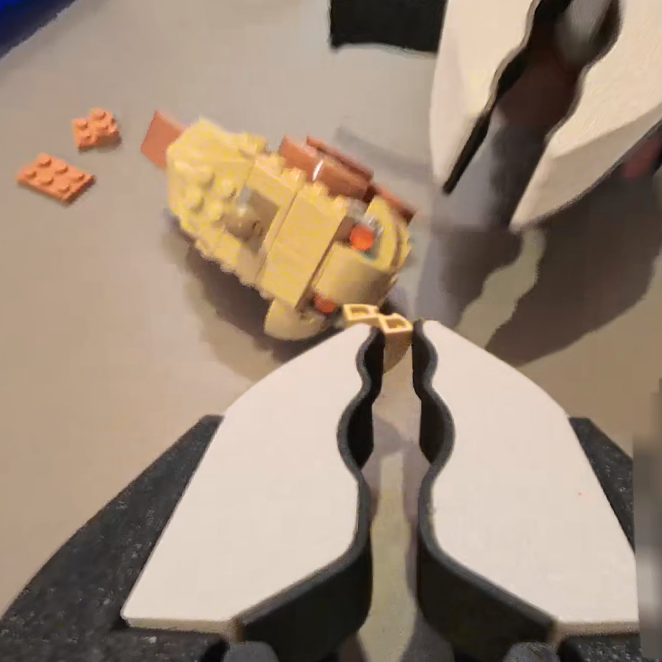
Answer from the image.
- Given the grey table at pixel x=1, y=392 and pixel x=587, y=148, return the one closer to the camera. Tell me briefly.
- Pixel x=587, y=148.
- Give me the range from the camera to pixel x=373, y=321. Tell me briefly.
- Its depth is about 146mm.
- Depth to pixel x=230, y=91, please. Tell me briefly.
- Close to 285mm.
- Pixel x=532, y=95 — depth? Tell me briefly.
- Somewhere near 214mm.
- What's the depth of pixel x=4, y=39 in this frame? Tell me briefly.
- Pixel x=4, y=39 sits about 299mm away.
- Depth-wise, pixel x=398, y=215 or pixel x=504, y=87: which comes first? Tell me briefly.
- Pixel x=504, y=87 is closer.
